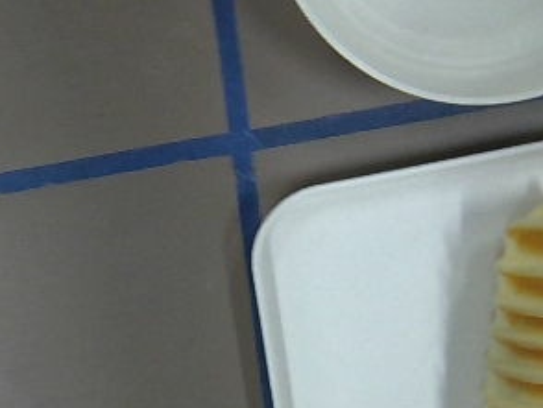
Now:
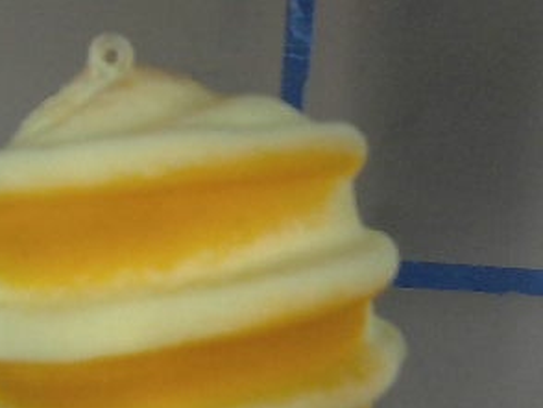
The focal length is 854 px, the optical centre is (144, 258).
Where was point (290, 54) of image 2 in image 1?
out of view
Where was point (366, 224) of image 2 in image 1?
out of view
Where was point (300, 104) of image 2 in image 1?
out of view
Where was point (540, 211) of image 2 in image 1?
out of view
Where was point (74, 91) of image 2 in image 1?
out of view
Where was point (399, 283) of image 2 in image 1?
out of view
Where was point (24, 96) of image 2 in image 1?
out of view
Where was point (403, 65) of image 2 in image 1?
out of view
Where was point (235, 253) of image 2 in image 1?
out of view
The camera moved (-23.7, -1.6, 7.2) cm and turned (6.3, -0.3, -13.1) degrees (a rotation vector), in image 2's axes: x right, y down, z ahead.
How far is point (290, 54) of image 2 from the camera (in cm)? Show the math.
In image 1: out of view, so can't triangulate
Depth ≈ 31.0 cm
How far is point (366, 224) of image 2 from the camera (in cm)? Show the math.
In image 1: out of view, so can't triangulate
Depth ≈ 31.9 cm
